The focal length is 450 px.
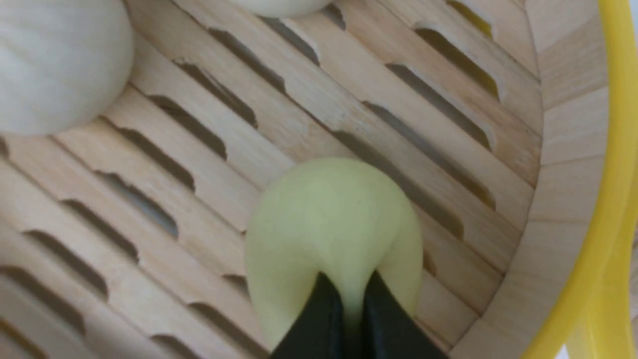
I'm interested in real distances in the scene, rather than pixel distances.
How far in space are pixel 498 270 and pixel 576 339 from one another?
0.043 m

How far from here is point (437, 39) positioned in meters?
0.147

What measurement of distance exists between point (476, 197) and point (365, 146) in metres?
0.040

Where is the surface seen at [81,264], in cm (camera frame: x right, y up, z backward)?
(-7.4, -2.3, -13.6)

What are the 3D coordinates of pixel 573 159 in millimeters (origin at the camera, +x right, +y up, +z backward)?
(69, 8, -128)

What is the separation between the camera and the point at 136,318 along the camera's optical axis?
135mm

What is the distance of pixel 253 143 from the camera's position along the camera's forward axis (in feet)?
0.459

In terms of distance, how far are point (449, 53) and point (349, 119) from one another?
40 mm

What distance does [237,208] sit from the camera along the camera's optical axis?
0.139 meters

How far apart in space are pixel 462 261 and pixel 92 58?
0.400ft

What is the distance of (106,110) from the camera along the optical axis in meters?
0.137

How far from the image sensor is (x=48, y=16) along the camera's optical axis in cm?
10.5

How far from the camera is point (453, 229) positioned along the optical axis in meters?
0.146

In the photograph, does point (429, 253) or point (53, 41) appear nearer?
point (53, 41)

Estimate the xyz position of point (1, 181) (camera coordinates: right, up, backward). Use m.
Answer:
(-0.097, 0.002, -0.134)

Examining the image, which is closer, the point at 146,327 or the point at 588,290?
the point at 588,290

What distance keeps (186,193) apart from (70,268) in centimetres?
4.0

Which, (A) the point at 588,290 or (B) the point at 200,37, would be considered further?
(B) the point at 200,37

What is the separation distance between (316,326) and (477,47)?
108 mm

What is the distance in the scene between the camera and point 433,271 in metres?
0.147

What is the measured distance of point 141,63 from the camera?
0.456 feet
